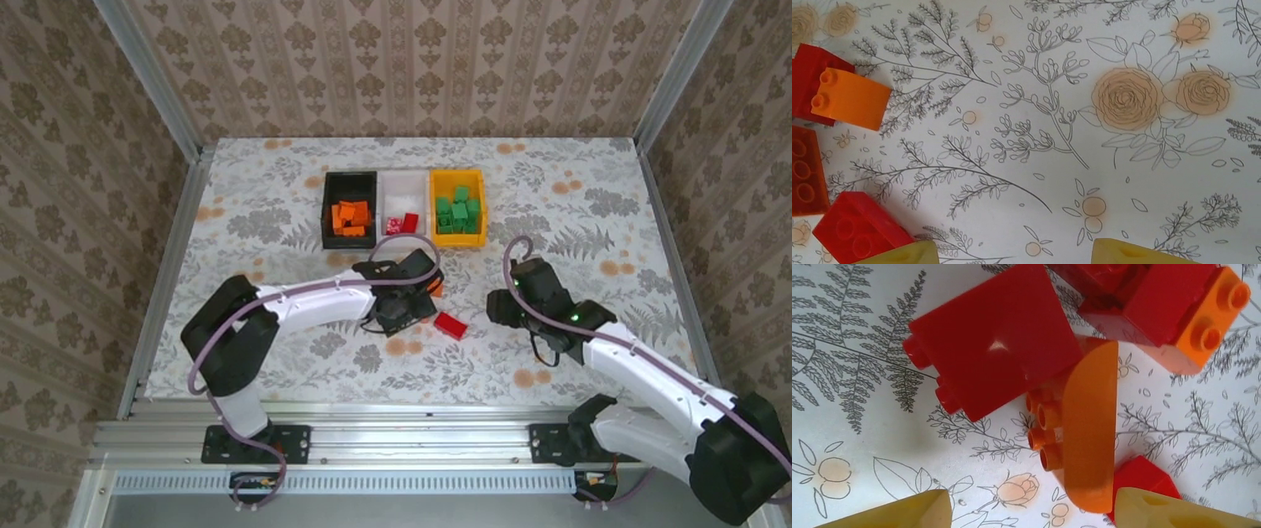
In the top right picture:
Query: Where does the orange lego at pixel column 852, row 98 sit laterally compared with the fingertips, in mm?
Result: left 103mm
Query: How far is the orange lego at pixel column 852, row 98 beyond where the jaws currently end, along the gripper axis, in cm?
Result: 11.9cm
